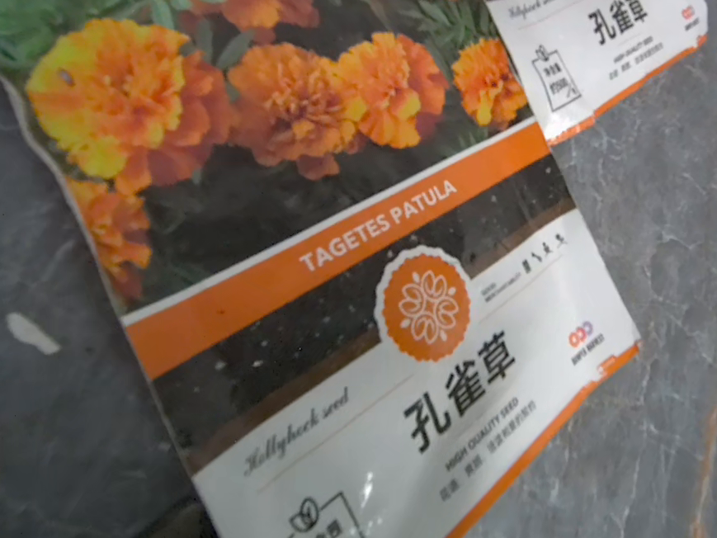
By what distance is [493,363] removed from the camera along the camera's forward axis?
135 millimetres

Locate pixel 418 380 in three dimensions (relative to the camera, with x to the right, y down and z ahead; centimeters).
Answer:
(1.4, 2.3, 12.6)

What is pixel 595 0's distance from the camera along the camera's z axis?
0.165 meters

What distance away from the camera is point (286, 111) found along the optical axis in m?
0.125

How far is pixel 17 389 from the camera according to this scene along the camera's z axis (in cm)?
10.6

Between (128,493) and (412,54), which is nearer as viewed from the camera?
(128,493)

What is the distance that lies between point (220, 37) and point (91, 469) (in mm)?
79

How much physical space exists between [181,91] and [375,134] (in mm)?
42

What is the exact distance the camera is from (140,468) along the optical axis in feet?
0.361

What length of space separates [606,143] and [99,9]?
0.138m

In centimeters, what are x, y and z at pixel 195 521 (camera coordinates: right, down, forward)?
(-2.4, 3.7, 10.0)

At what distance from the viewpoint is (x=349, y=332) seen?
123 millimetres

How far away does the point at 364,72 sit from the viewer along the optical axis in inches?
5.20

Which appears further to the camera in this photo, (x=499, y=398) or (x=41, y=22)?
(x=499, y=398)

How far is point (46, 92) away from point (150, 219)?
0.088 feet

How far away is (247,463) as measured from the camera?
114 mm

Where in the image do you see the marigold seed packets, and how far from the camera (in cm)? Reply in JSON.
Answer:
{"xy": [238, 42], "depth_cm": 12.2}
